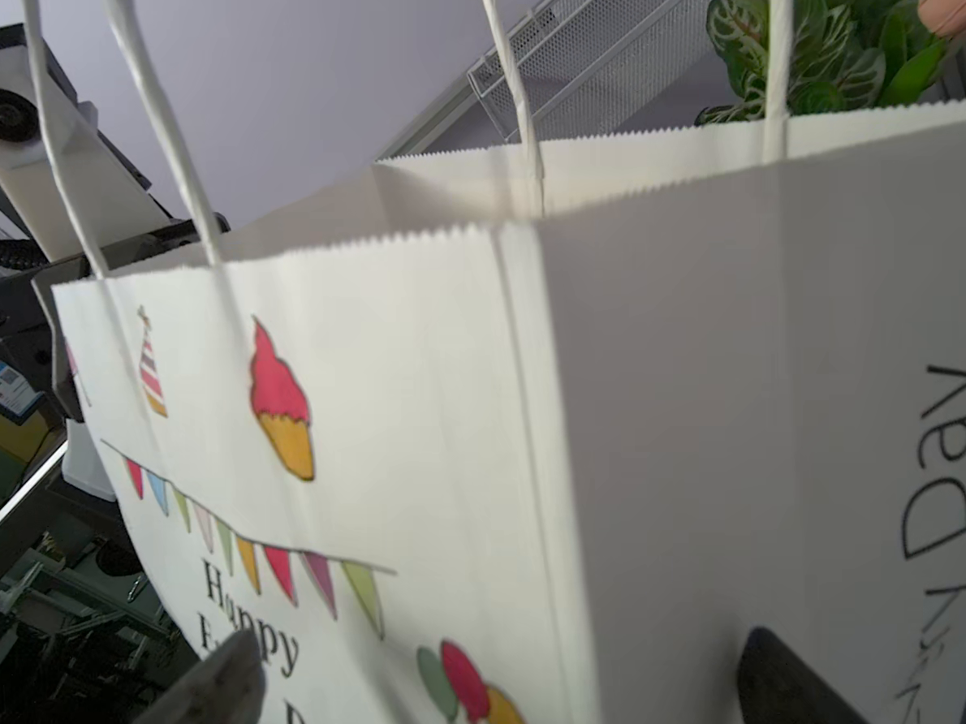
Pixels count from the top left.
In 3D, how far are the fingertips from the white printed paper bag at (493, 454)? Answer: Around 0.05 metres
